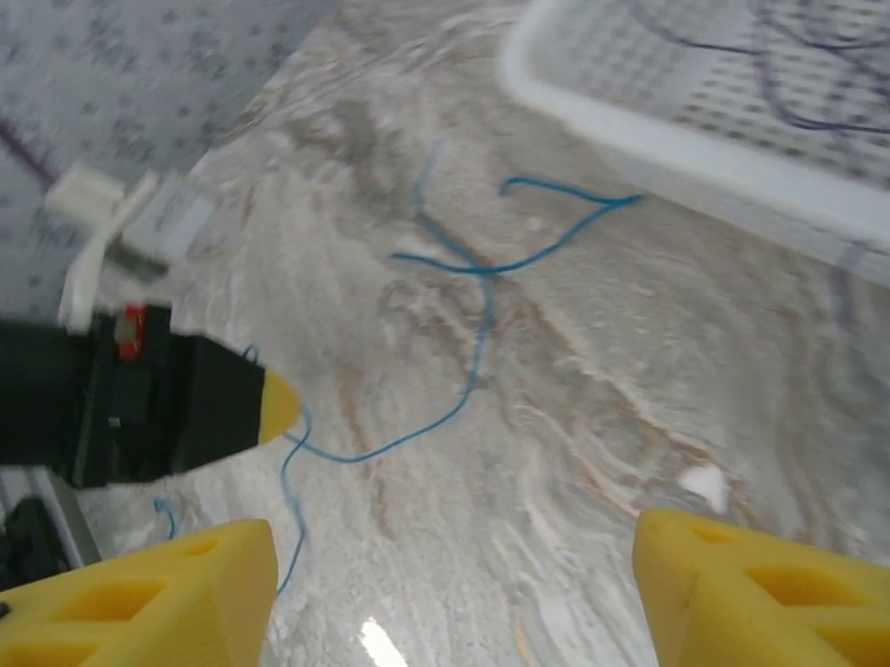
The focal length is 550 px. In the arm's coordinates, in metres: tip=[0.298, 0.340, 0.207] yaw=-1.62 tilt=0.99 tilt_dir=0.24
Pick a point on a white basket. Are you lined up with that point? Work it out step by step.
White basket: at (804, 198)
Going straight down, the gripper lands at: (617, 588)
Offset right in the image ≈ 0.092 m
Offset up in the image ≈ 0.108 m
Image right, in the arm's axes = (cos(yaw), sin(yaw)) = (cos(-1.62), sin(-1.62)) = (-0.049, -0.999)
Image up, in the arm's axes = (-sin(yaw), cos(yaw)) = (0.999, -0.049)
Move = offset right × image right + offset up × image up = 0.092 × (-0.049, -0.999) + 0.108 × (0.999, -0.049) = (0.103, -0.097) m
New position = tip + move = (0.298, 0.340) + (0.103, -0.097) = (0.401, 0.243) m
Length of the move = √(0.103² + (-0.097)²) = 0.141 m
Lined up (within 0.02 m)? 0.141 ≥ 0.02, so no
